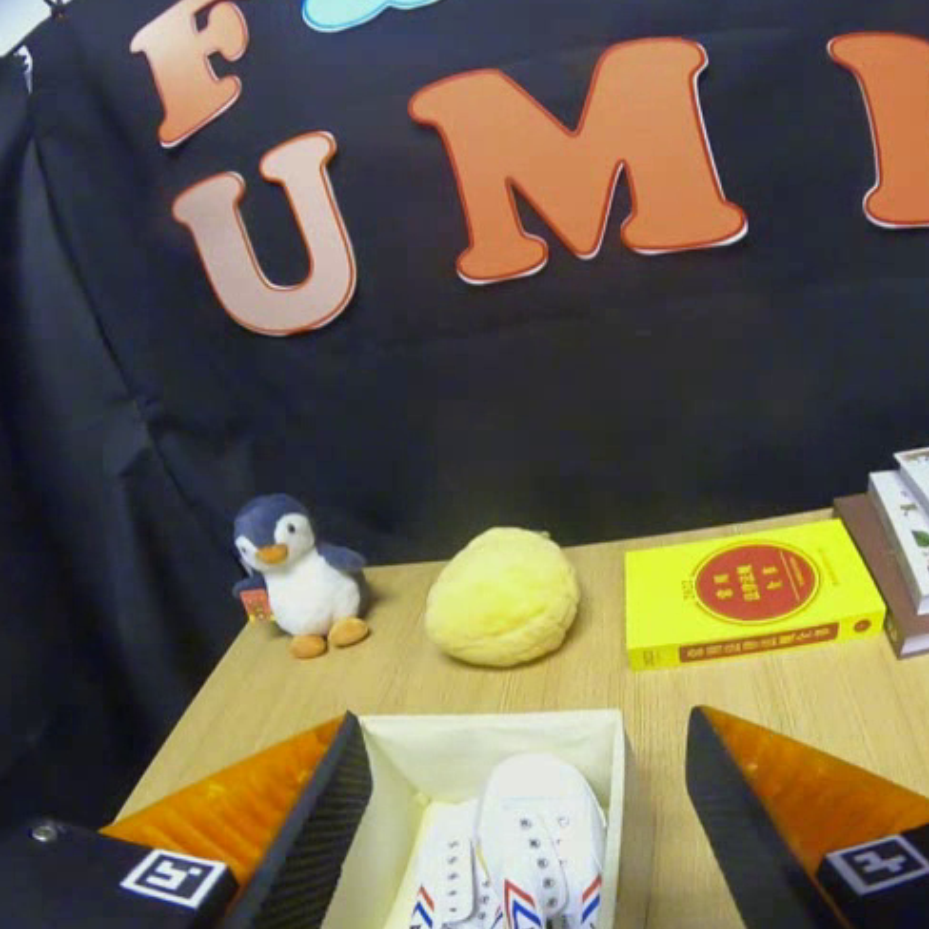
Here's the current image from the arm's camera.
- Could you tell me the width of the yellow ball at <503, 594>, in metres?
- 0.153 metres.
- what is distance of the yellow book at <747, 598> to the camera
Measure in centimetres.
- 57.7 centimetres.
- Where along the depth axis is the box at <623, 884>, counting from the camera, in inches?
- 10.2 inches.
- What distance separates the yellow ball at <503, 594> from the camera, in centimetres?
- 60.0 centimetres.
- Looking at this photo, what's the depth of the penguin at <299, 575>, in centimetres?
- 70.0 centimetres.
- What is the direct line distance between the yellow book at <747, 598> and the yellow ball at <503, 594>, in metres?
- 0.241 metres.
